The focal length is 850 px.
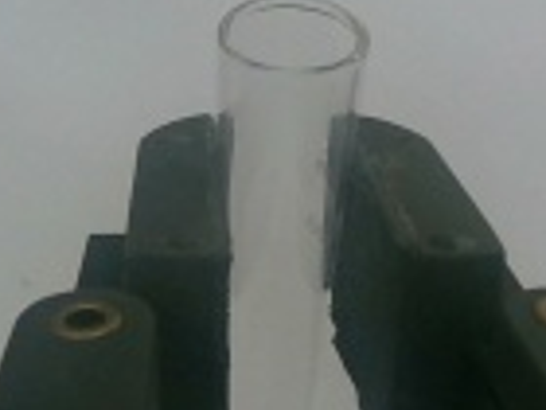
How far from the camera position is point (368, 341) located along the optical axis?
8.9 centimetres

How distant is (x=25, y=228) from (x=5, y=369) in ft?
0.600

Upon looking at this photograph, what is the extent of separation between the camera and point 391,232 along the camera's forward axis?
0.082m

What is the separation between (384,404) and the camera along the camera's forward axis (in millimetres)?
85

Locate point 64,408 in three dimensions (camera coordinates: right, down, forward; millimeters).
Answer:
(-16, 15, 63)

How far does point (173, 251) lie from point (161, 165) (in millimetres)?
19

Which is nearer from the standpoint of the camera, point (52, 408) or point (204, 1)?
point (52, 408)

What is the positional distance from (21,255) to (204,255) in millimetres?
170

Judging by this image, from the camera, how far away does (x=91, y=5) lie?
0.317m

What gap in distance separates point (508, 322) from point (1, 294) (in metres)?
0.179

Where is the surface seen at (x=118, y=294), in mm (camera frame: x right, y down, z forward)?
(-14, 8, 78)

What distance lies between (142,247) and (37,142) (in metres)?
0.198

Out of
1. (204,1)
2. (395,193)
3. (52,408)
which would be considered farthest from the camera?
(204,1)

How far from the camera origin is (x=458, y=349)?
0.268 feet

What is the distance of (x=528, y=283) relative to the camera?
0.776 feet

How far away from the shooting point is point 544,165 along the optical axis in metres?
0.269

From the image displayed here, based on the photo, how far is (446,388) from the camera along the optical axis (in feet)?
0.273

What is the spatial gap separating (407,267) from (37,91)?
8.99 inches

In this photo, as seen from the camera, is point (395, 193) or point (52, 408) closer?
point (52, 408)

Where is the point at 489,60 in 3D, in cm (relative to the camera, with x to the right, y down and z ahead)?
(7.5, -5.1, 30.3)

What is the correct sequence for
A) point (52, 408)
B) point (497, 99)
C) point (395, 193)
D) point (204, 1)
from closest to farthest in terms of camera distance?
point (52, 408), point (395, 193), point (497, 99), point (204, 1)

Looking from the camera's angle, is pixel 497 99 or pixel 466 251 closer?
pixel 466 251

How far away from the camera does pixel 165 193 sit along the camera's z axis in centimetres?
9.0
